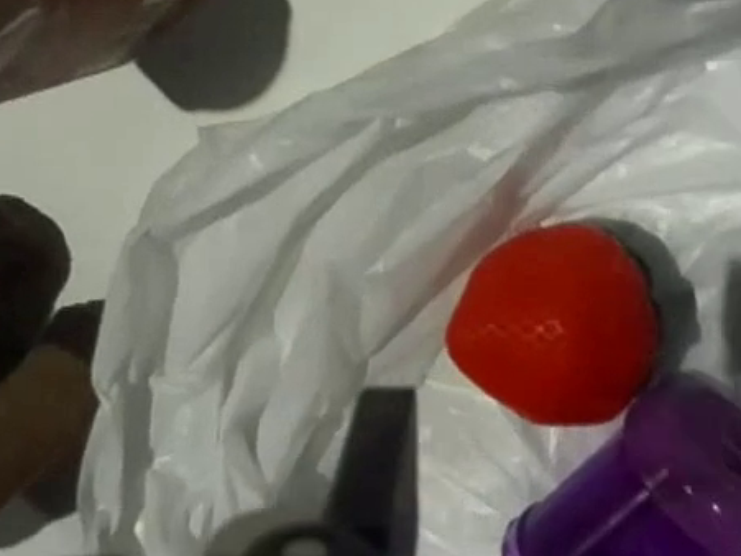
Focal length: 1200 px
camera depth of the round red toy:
10 in
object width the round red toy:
2 in
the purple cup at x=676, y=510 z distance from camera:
10 in
